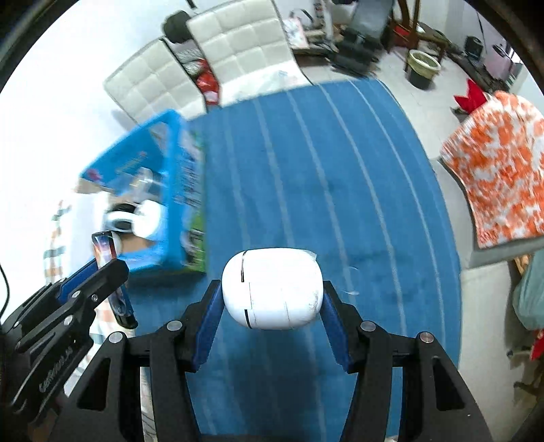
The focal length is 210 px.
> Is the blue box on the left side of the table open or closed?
Open
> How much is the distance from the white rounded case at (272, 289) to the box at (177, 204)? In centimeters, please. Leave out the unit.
21.1
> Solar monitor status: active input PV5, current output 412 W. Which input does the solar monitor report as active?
The solar monitor reports PV5 as the active input.
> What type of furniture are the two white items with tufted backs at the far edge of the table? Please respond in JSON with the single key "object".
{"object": "chairs"}
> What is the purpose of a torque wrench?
A torque wrench is used to tighten a fastener to a specified torque.
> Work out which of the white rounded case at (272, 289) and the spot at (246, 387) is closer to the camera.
white rounded case at (272, 289)
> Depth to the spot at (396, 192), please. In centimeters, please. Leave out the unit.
28.1
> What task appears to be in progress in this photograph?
Handling a white rounded object
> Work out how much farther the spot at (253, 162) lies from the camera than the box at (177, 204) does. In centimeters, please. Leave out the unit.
8.6
